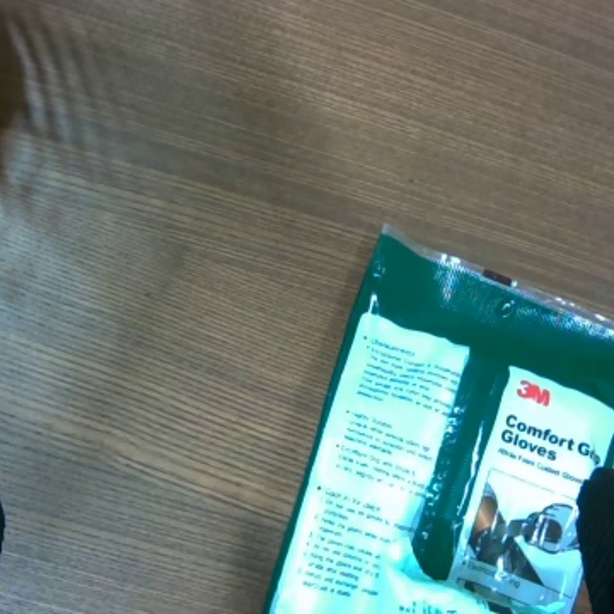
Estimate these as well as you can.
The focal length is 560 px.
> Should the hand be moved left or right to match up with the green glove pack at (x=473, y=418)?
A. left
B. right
B
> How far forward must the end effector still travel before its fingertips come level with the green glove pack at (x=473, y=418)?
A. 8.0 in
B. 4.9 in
B
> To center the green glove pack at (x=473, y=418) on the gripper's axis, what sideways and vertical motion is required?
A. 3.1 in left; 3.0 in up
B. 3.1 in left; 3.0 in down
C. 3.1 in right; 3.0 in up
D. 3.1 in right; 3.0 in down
D
